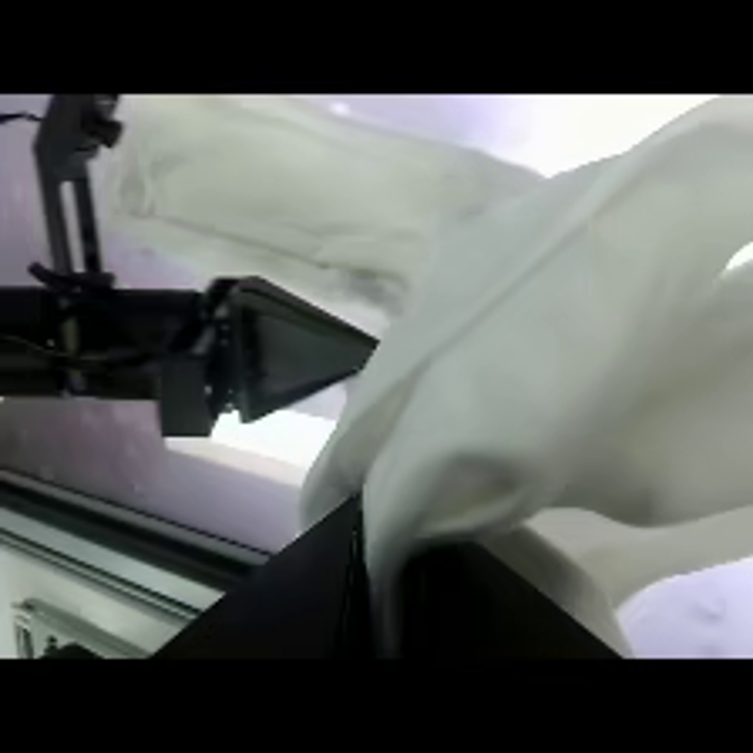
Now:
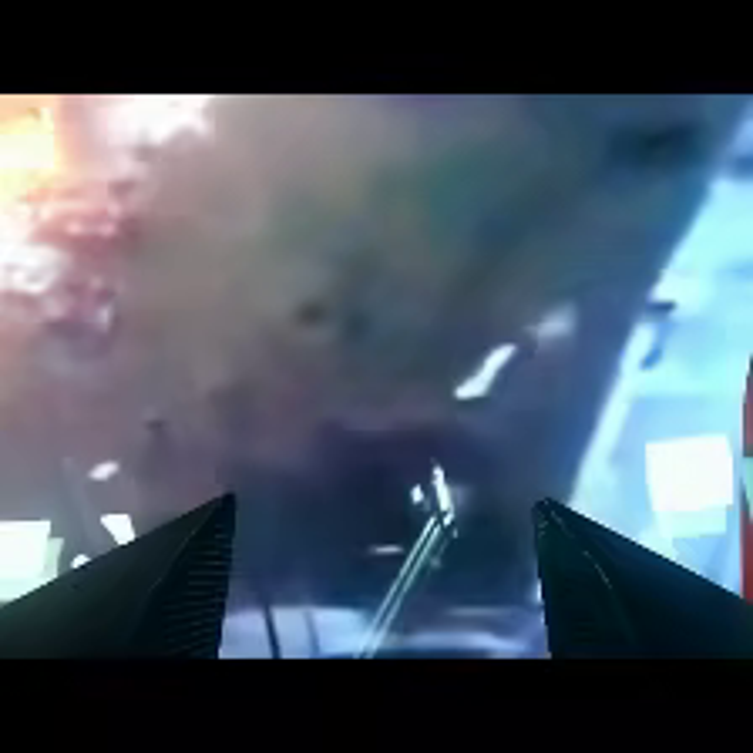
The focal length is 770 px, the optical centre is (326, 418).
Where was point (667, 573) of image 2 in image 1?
on the gripper
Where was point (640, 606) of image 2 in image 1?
on the gripper
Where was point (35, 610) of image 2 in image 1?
on the gripper
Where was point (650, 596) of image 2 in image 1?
on the gripper
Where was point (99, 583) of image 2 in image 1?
on the gripper
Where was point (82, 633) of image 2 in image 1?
on the gripper
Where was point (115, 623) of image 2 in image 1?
on the gripper
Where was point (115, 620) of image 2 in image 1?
on the gripper
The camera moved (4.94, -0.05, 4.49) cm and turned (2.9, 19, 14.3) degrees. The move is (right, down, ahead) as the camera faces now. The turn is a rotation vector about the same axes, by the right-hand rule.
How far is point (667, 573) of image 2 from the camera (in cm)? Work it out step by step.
Match in image 1: it moves with the camera, so can't triangulate
Depth ≈ 13.3 cm
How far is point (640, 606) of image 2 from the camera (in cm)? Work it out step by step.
Match in image 1: it moves with the camera, so can't triangulate
Depth ≈ 13.1 cm
